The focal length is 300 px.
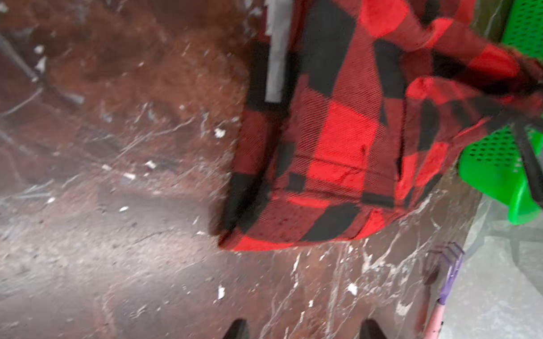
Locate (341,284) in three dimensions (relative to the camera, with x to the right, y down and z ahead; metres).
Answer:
(0.080, 0.121, 0.334)

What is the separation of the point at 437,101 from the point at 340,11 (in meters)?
0.119

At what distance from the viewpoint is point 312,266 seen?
0.954ft

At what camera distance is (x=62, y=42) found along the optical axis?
0.136 metres

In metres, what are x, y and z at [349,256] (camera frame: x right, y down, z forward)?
(0.087, 0.090, 0.326)

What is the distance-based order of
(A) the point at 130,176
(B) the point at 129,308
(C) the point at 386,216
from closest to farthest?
(A) the point at 130,176 → (B) the point at 129,308 → (C) the point at 386,216

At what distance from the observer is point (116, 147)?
16.0 cm

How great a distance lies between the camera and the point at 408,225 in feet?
1.311

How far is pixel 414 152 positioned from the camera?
21.1 cm

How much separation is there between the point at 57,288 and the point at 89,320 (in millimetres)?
27

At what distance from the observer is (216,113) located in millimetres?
186

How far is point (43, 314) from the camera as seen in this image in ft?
0.542

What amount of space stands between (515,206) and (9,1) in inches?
19.34

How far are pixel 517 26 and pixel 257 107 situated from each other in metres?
0.426

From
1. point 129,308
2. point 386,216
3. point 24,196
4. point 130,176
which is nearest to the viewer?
point 24,196

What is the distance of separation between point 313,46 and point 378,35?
0.221 feet

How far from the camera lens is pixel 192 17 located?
16.2 cm

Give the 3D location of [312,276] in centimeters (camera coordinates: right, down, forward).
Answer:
(4.3, 9.9, 29.6)

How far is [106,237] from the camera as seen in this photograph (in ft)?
0.560

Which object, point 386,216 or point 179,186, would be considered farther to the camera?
point 386,216

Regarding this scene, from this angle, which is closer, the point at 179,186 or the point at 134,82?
the point at 134,82

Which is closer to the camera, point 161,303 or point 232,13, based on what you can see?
point 232,13

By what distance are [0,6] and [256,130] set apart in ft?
0.386
